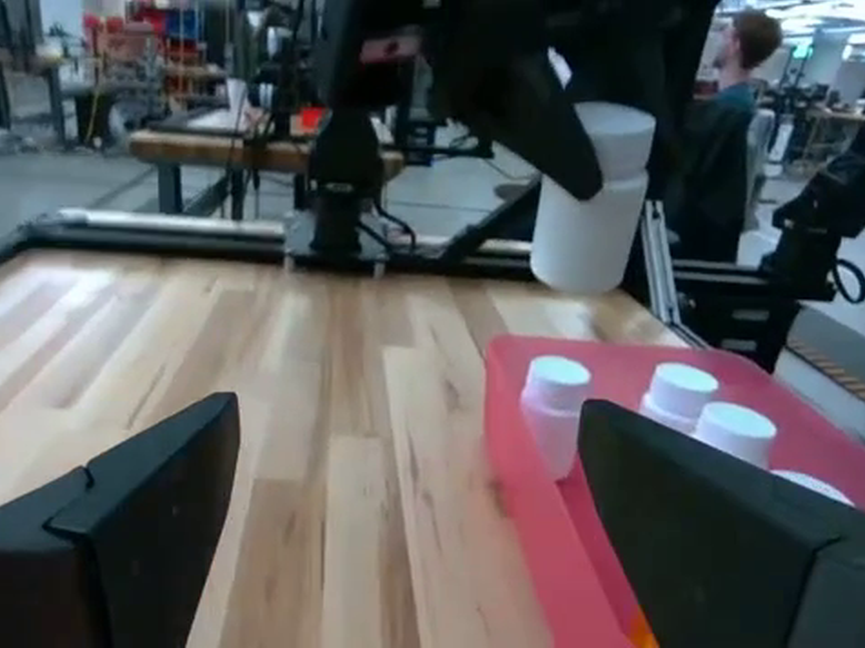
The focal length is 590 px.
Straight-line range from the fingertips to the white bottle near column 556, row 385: 26 cm.
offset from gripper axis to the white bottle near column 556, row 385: Right 10 cm, down 10 cm.
